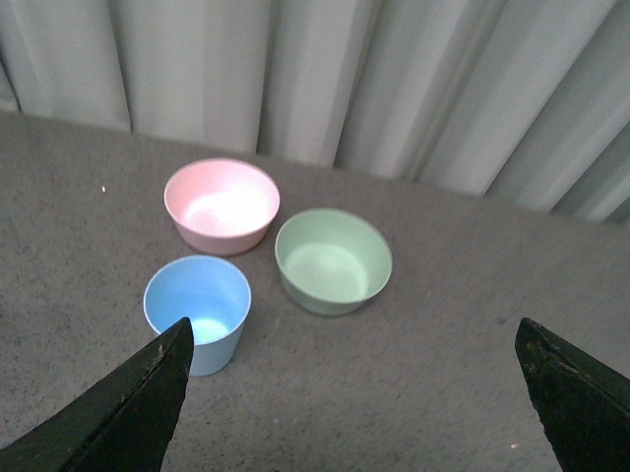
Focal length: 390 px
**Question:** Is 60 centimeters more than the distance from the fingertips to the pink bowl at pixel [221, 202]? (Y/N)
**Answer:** Y

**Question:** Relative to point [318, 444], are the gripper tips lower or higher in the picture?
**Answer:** The gripper tips are higher in the picture.

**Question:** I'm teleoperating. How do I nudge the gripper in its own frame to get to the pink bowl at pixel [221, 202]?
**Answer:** You'd move 0.12 meters left, 0.12 meters down and 0.35 meters forward.

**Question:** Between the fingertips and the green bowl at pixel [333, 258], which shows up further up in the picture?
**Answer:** The green bowl at pixel [333, 258] is further up in the picture.

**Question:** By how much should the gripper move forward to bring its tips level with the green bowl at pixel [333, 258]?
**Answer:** Something like 0.29 meters.

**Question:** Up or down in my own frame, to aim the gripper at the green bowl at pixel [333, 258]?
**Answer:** It's down.

